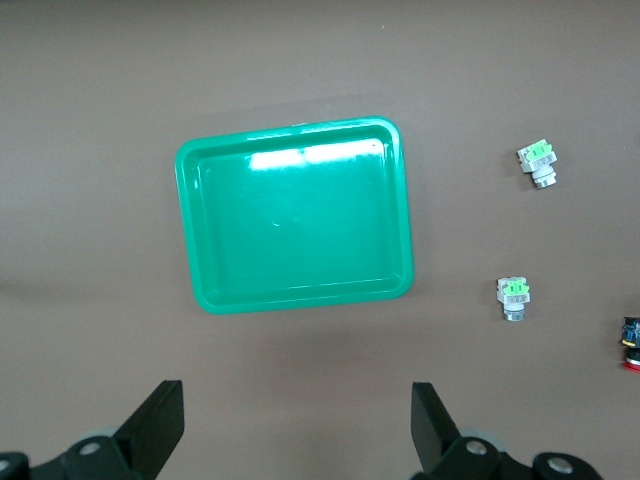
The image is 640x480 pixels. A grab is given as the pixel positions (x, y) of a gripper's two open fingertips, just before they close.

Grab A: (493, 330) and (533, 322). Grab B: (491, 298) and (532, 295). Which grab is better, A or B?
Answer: B

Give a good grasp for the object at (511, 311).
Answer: [[492, 299], [531, 296]]

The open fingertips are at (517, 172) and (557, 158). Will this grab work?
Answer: Yes

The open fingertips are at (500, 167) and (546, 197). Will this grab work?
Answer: No

